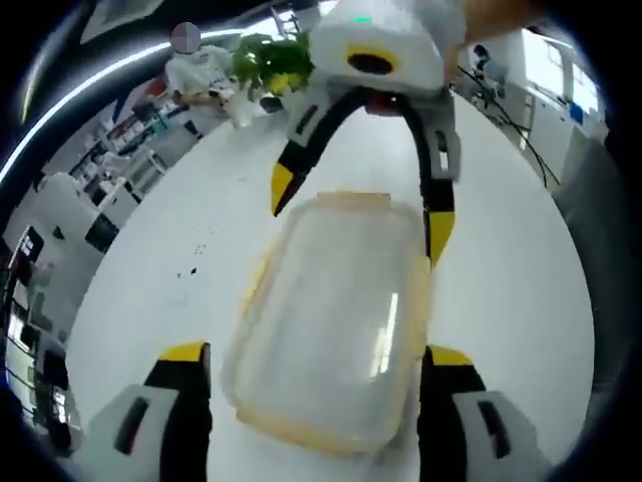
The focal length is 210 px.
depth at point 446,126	106 mm
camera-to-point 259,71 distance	412 mm
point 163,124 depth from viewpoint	2422 mm
